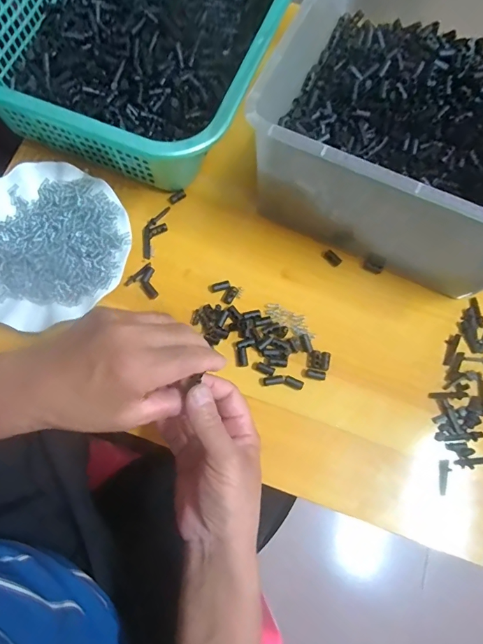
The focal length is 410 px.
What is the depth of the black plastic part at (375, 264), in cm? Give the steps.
Edges: (363, 260), (384, 267)
Real span ≈ 2.4 cm
Span in pixels = √((384 - 363)² + (267 - 260)²) = 22 px
Distance = focal length × real span / span in pixels = 410 × 2.4 / 22 = 44.7 cm
